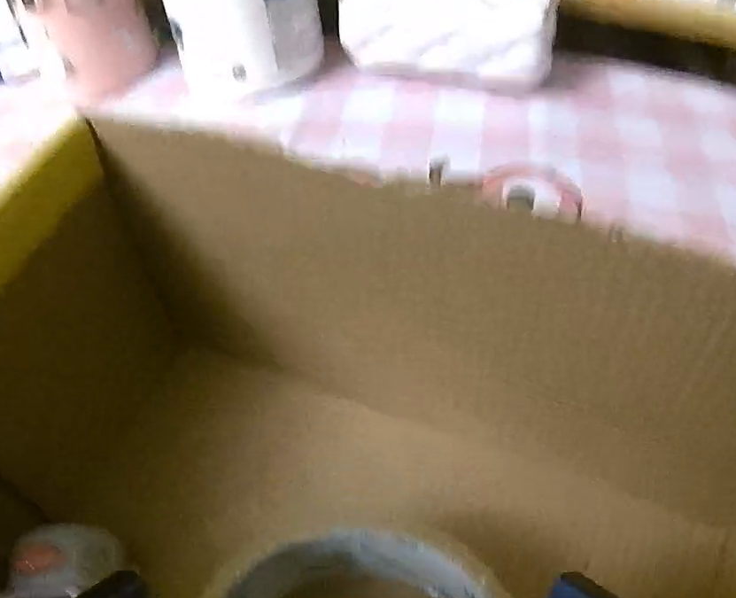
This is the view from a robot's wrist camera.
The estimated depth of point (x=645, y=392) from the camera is 17.3 cm.
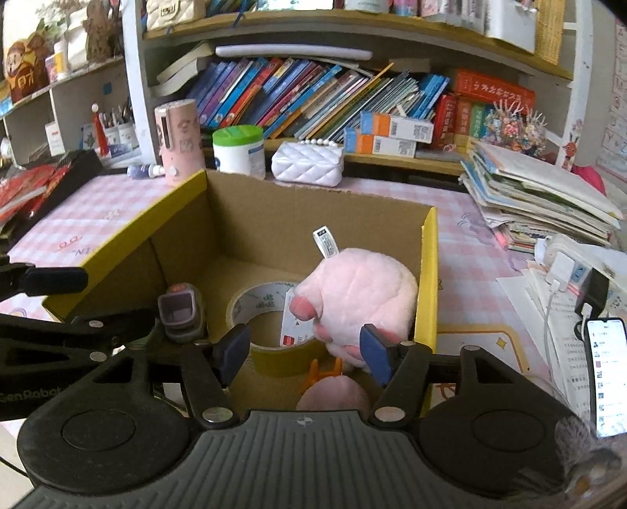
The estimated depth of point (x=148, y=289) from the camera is 25.5 cm.
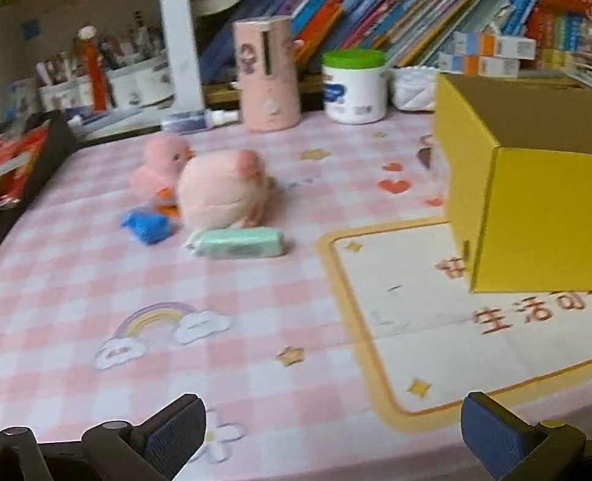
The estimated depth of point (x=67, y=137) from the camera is 70.8 cm.
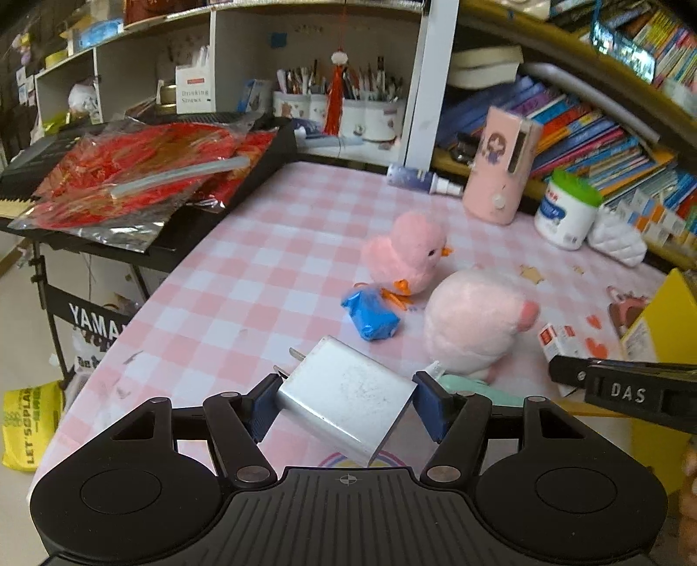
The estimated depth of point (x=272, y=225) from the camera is 37.6 cm.
